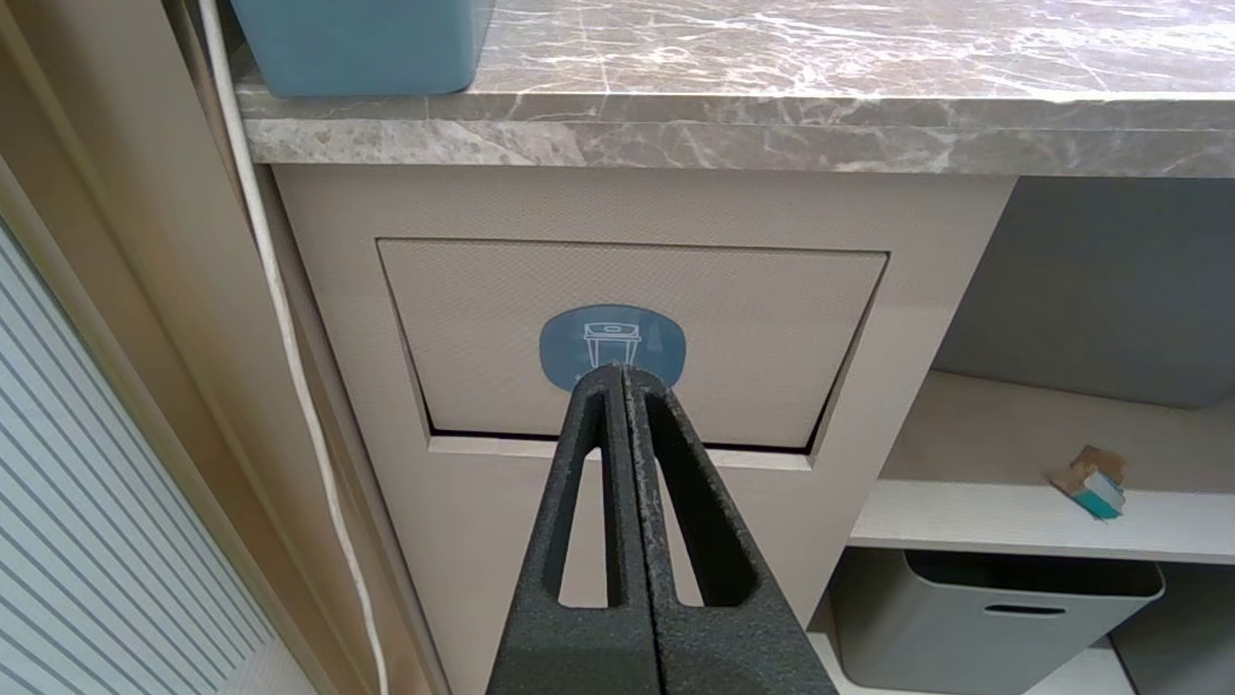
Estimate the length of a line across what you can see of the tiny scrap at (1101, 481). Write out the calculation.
Physical span ≈ 5.7 cm
Endpoints: (1073, 459), (1124, 499)
Span in pixels = √((1124 − 1073)² + (499 − 459)²) = 65 px
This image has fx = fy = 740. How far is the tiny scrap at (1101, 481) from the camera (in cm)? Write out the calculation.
Depth = focal length × physical span / span in pixels = 740 × 5.7 / 65 = 64.9 cm
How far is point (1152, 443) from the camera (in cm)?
71.3
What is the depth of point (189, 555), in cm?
50.2
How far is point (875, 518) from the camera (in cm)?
66.5
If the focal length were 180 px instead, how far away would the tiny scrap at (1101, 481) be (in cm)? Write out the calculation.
Depth = focal length × physical span / span in pixels = 180 × 5.7 / 65 = 15.8 cm
